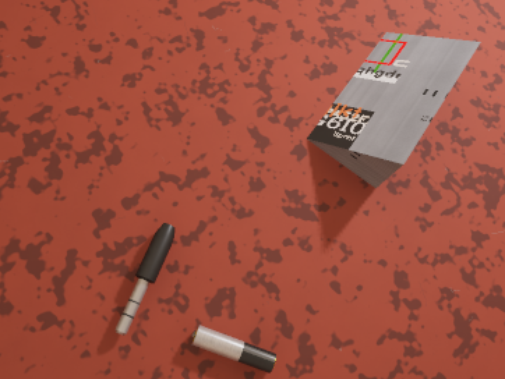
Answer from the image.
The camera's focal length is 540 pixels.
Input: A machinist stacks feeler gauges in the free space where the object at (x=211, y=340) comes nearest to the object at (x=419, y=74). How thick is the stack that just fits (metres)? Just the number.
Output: 0.120
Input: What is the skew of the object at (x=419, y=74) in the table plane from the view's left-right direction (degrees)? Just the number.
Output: 55
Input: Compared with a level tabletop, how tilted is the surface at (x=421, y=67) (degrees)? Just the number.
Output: 37
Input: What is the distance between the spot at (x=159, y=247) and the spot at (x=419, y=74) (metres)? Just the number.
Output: 0.197
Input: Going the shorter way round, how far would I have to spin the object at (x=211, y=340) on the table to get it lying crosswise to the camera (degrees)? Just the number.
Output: 19
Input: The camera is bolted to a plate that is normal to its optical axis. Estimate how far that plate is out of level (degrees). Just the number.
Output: 22
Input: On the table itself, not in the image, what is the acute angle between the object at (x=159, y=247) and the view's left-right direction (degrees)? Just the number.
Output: 70
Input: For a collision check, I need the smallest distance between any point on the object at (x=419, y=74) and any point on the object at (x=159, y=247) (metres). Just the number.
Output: 0.103
